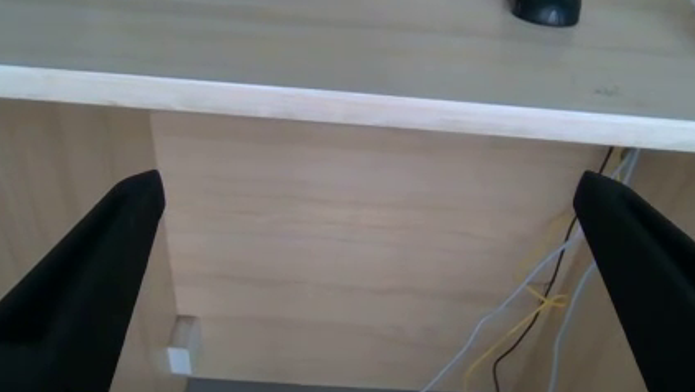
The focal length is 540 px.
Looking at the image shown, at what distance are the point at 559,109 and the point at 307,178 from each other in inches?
23.05

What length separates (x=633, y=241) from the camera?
0.108 m

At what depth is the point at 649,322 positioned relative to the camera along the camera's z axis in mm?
101

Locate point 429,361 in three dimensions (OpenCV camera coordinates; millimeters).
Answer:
(173, 349, 1106)

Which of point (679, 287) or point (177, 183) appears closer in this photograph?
point (679, 287)

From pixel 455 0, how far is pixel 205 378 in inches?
38.42

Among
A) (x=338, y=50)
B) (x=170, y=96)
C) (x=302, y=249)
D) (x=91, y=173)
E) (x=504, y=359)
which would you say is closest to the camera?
(x=170, y=96)

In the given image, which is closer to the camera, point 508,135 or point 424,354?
point 508,135

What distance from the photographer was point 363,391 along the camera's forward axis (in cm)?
113.7

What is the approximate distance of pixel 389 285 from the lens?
0.985 metres

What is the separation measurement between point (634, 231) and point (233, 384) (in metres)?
1.135

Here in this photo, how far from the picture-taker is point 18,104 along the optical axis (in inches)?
17.49

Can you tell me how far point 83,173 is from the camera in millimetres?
573

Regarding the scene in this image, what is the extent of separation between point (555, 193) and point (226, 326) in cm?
66.6

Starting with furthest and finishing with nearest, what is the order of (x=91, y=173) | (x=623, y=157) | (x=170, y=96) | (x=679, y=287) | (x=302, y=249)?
1. (x=302, y=249)
2. (x=623, y=157)
3. (x=91, y=173)
4. (x=170, y=96)
5. (x=679, y=287)

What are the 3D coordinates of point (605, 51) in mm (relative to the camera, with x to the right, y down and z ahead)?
(178, -99, 367)

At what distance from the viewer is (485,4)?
43.8cm

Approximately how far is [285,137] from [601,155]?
1.620 ft

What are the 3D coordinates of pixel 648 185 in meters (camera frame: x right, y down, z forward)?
(0.433, -0.015, 0.762)

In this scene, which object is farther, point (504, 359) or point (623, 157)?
point (504, 359)

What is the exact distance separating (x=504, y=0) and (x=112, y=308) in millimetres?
434

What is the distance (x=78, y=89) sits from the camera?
0.282 metres

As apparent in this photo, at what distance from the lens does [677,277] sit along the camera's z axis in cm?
9.5
